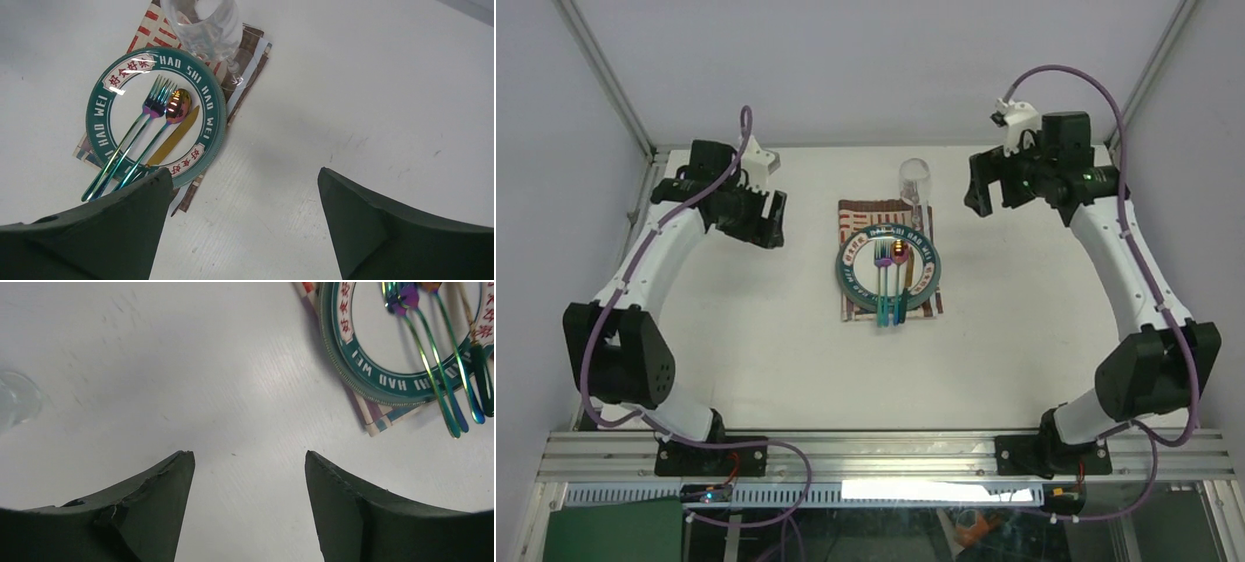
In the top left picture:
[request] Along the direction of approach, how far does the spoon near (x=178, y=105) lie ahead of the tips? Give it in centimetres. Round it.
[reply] 19 centimetres.
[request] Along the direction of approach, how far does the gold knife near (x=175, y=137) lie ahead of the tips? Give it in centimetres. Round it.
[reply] 16 centimetres.
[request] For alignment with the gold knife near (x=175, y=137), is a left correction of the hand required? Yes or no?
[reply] Yes.
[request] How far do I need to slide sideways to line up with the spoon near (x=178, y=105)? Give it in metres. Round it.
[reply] 0.10 metres left.
